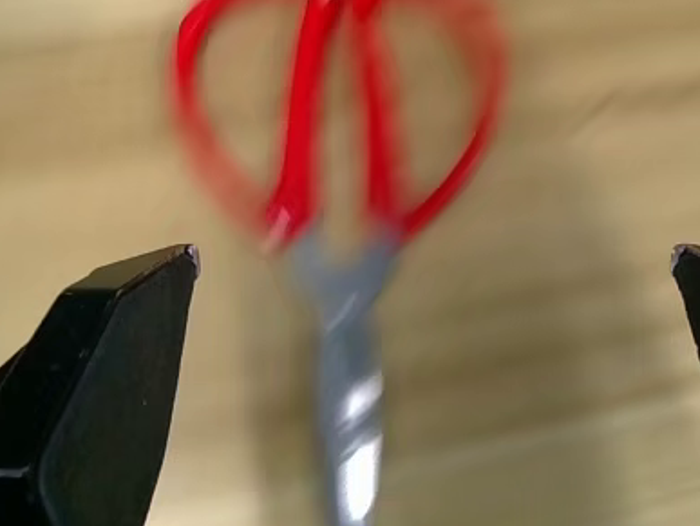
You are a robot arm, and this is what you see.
1. I'd like to know how much farther pixel <395, 75> is than pixel <129, 431> from where the camera is. Reply in plain English.
How much farther pixel <395, 75> is than pixel <129, 431> from the camera: 104 mm.
2. Which sits further from the lens, pixel <558, 58> or pixel <62, 449>? Reply in plain English.
Given pixel <62, 449> and pixel <558, 58>, the farther one from the lens is pixel <558, 58>.
3. How far would I have to move to get from pixel <62, 449> to pixel <129, 431> in a straight line? Reply in plain English.
As the crow flies, pixel <62, 449> to pixel <129, 431> is 15 mm.
4. Can you estimate how far pixel <395, 75> is from pixel <498, 125>? Reply in plain English.
The direct distance between pixel <498, 125> and pixel <395, 75> works out to 30 mm.
5. depth from camera for pixel <498, 125>
Reply in plain English.
The depth of pixel <498, 125> is 181 mm.
